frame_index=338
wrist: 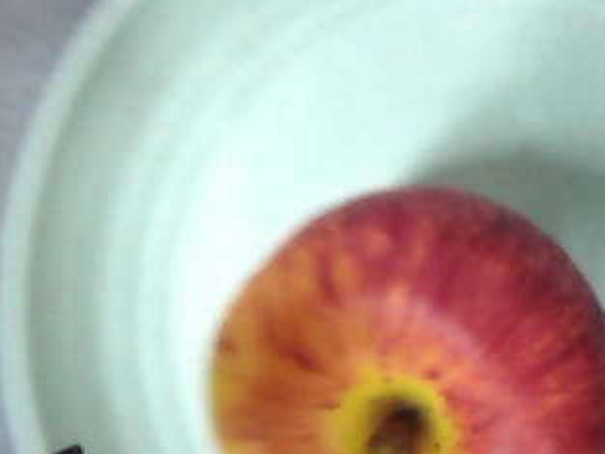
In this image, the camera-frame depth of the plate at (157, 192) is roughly 21.0 cm.
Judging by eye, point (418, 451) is 12.8 cm from the camera.
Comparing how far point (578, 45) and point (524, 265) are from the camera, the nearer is point (524, 265).
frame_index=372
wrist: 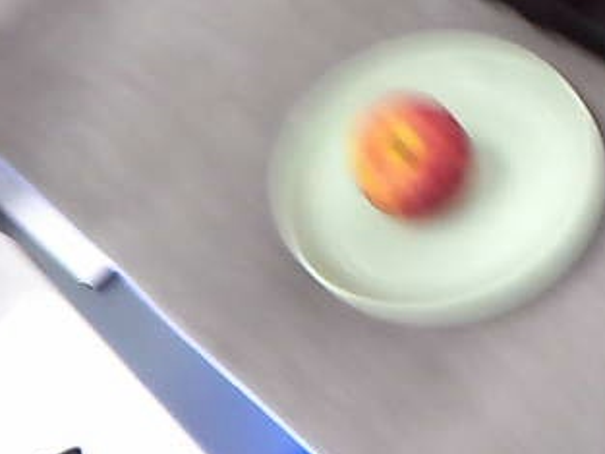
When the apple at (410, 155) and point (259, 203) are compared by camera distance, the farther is point (259, 203).
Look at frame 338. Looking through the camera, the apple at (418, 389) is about 12.6 cm away.
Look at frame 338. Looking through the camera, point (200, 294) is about 20.7 cm away.
